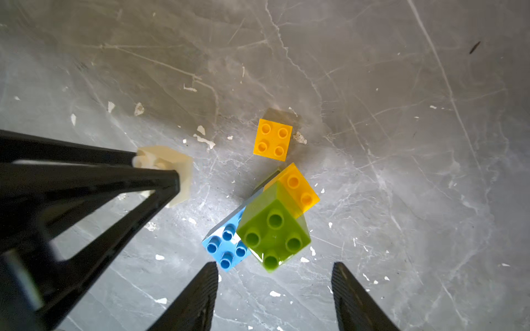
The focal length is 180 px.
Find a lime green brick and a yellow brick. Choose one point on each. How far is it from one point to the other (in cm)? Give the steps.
Lime green brick: at (275, 235), depth ≈ 10.2 cm
Yellow brick: at (273, 137), depth ≈ 17.5 cm
Difference in the image plane ≈ 6.1 cm
Depth difference = 17.5 - 10.2 = 7.3 cm
Total distance = √(difference in the image plane² + depth difference²) = √(6.1² + 7.3²) = 9.5 cm
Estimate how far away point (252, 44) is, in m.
0.18
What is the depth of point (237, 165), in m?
0.20
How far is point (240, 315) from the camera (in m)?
0.23
